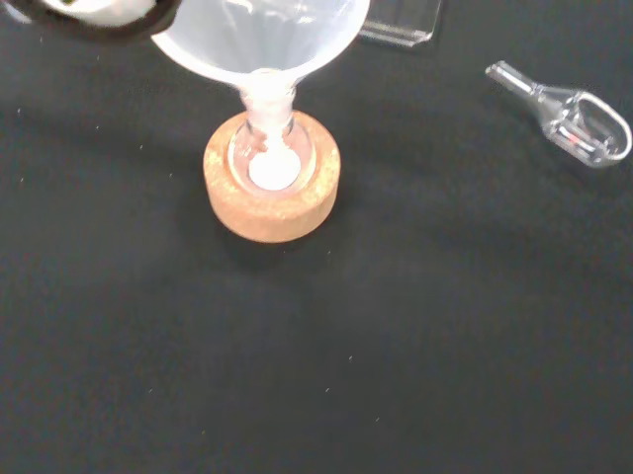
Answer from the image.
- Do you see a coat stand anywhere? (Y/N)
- N.
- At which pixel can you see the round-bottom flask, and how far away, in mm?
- <271, 161>, 335 mm
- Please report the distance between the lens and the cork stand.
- 337 mm.
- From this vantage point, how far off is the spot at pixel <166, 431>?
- 304 mm.
